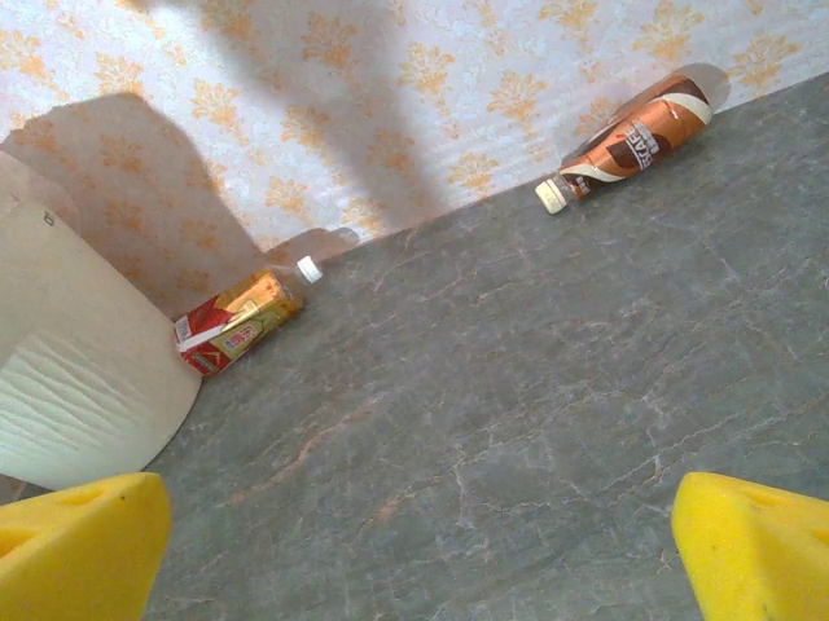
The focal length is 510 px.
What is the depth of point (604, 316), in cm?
40.9
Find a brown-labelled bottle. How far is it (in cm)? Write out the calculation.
Position in the image: (671, 110)
Edges: (544, 205), (722, 73)
Size in the image = √((722 − 544)² + (205 − 73)²) = 222 px
Physical size ≈ 20.8 cm
Depth = focal length × physical size ÷ size in the image = 510 × 20.8 ÷ 222 = 47.8 cm
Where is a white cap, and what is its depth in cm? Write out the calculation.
Position in the image: (548, 193)
Edges: (541, 182), (560, 210)
Size in the image = √((560 − 541)² + (210 − 182)²) = 34 px
Physical size ≈ 3.3 cm
Depth = focal length × physical size ÷ size in the image = 510 × 3.3 ÷ 34 = 49.5 cm
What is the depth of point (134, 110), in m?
0.536
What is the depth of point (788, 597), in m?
0.067
